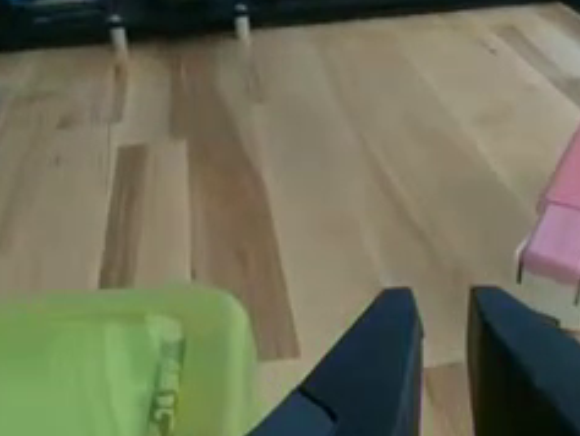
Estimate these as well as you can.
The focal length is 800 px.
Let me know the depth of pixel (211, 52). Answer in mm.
682 mm
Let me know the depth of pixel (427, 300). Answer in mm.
365 mm
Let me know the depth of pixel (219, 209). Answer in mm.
452 mm
